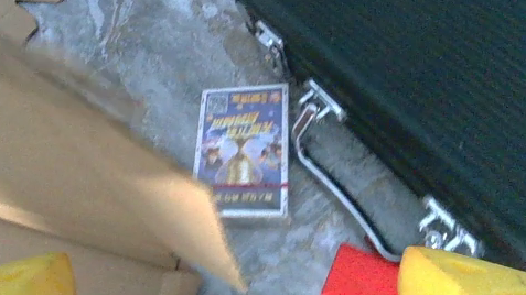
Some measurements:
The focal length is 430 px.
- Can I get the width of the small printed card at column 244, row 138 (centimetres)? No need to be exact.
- That'd be about 6 centimetres.
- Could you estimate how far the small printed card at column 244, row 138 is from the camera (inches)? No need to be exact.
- Around 11 inches.
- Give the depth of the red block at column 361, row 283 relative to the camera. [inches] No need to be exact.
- Approximately 8 inches.
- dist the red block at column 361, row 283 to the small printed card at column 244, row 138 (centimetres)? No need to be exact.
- 11 centimetres or so.
